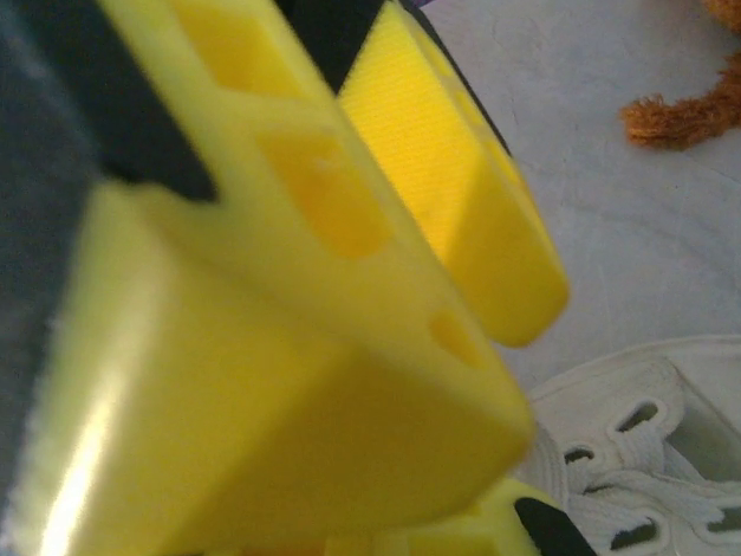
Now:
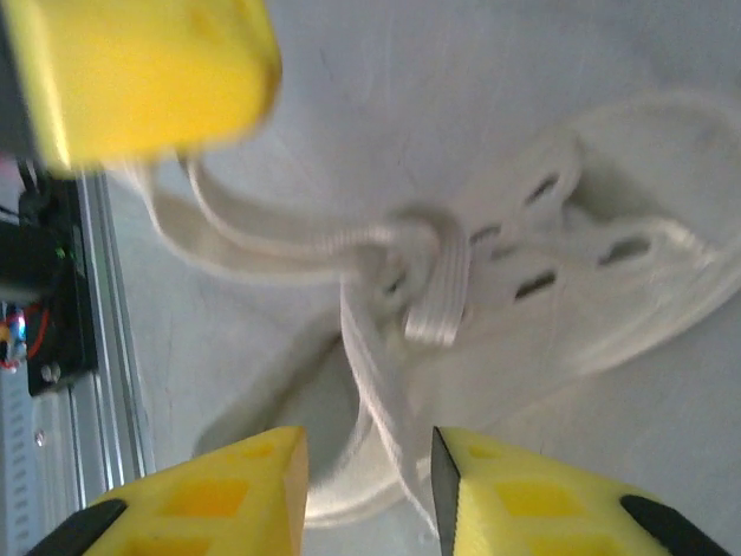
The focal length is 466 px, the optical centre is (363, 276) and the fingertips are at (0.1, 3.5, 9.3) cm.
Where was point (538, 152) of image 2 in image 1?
[634, 372]
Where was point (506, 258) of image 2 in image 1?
[603, 494]
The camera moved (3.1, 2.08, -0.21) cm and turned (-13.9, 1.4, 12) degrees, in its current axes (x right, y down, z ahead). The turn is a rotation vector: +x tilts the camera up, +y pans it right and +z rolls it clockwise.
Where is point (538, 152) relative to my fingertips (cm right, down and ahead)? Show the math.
Match in image 1: (634, 372)
Lens distortion: small
Corrected for the turn = (634, 372) rotated by (13.9, -1.4, -12) degrees = (620, 202)
Disparity in x = 620 - 538 = 82 px
Pixels from centre = 620 - 363 = 257 px
Depth = (focal length · move right - pixels from centre · move ahead) / disparity = (466 · 3.1 - 257 · (-0.21)) / 82 = (1444.6 - (-53.97)) / 82 = 1498.57 / 82 = 18.3 cm
Right of the camera = (x - centre x) · depth / focal length = (538 - 363) · 18.3 / 466 = 6.9 cm
Down from the camera = (y - centre y) · depth / focal length = (152 - 276) · 18.3 / 466 = -4.9 cm
Offset = (right, down, depth) - fingertips = (6.9, -4.9, 18.3) - (0.1, 3.5, 9.3) = (6.8, -8.4, 9.0) cm
Is that point where the fingertips would close? no
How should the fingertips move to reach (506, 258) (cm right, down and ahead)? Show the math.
Match in image 1: (603, 494)
Lens distortion: small
Corrected for the turn = (603, 494) rotated by (13.9, -1.4, -12) degrees = (599, 319)
Disparity in x = 599 - 506 = 93 px
Pixels from centre = 599 - 363 = 236 px
Depth = (focal length · move right - pixels from centre · move ahead) / disparity = (466 · 3.1 - 236 · (-0.21)) / 93 = (1444.6 - (-49.56)) / 93 = 1494.16 / 93 = 16.1 cm
Right of the camera = (x - centre x) · depth / focal length = (506 - 363) · 16.1 / 466 = 4.9 cm
Down from the camera = (y - centre y) · depth / focal length = (258 - 276) · 16.1 / 466 = -0.6 cm
Offset = (right, down, depth) - fingertips = (4.9, -0.6, 16.1) - (0.1, 3.5, 9.3) = (4.8, -4.1, 6.8) cm
Is that point where the fingertips would close? no
